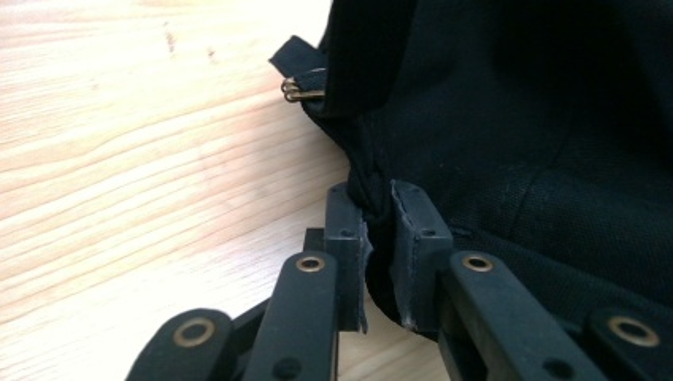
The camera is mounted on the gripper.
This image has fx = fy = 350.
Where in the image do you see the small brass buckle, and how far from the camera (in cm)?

column 292, row 91, 11 centimeters

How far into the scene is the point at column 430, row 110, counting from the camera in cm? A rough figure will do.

About 17 centimeters

